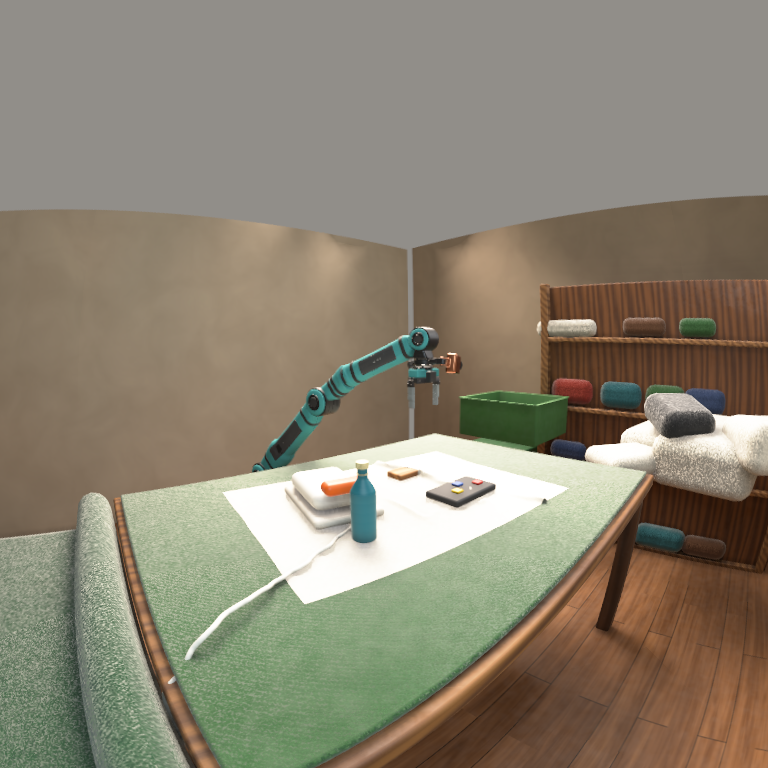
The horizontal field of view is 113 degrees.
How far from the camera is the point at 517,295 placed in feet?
10.667

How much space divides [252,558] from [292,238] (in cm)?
306.3

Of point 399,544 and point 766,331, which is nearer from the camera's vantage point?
point 399,544

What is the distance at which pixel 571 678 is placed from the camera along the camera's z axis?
3.633ft

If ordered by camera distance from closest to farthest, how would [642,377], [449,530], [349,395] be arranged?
[449,530], [642,377], [349,395]

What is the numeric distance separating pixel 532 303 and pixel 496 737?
3077 millimetres

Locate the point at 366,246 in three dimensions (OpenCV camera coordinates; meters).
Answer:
(-0.181, -1.423, 3.857)

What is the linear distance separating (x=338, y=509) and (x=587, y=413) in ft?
6.361

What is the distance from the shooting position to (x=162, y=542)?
2.797ft

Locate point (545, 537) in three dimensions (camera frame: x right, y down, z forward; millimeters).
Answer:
(422, 401, 903)

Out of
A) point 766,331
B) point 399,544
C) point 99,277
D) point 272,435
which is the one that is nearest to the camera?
point 399,544

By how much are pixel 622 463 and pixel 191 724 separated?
1.664 metres

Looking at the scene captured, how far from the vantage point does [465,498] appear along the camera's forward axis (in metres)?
1.156

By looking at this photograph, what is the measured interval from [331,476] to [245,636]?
680 millimetres

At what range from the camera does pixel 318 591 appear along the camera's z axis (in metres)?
0.712

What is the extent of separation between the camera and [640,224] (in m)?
2.329

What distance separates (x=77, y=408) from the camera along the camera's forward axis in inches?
86.97

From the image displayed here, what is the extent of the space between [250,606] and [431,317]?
3.670m

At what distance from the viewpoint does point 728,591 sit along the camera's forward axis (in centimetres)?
131.4

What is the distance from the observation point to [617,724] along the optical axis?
81.2 centimetres

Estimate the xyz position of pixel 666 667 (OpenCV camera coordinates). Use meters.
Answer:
(1.170, 1.174, 1.000)

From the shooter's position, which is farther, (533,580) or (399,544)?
(399,544)

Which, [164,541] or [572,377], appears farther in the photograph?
[572,377]
